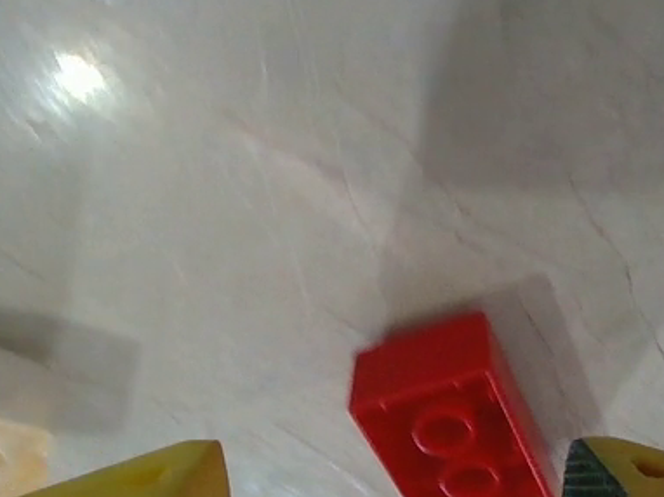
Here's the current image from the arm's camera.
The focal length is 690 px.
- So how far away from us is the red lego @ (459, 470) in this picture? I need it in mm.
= 154
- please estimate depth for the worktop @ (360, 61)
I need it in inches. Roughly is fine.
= 5
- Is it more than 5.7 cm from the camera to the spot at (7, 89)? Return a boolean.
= True
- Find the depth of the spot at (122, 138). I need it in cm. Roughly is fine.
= 14
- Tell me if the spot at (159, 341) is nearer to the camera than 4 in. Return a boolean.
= False
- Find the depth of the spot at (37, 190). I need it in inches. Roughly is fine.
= 6
